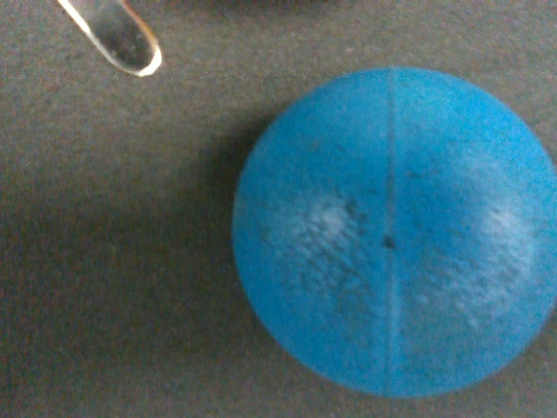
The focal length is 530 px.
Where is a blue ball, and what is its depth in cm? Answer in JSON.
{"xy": [395, 219], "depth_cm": 7.9}
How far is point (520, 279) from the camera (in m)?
0.081
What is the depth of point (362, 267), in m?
0.080
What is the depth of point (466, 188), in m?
0.080
